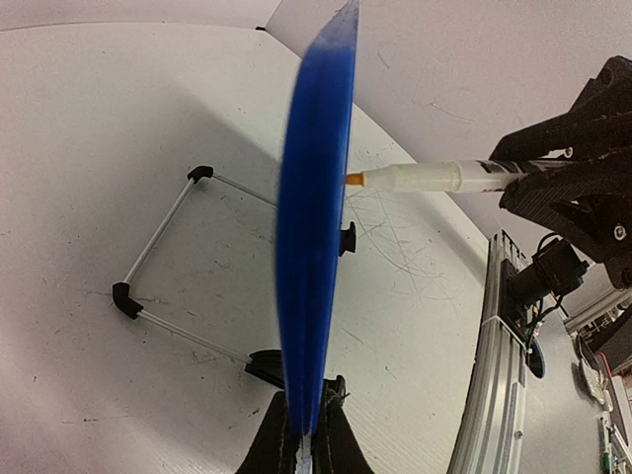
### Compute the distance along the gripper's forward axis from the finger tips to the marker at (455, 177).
2.7 cm

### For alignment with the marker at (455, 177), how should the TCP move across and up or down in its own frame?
4.3 cm to the right; 6.2 cm up

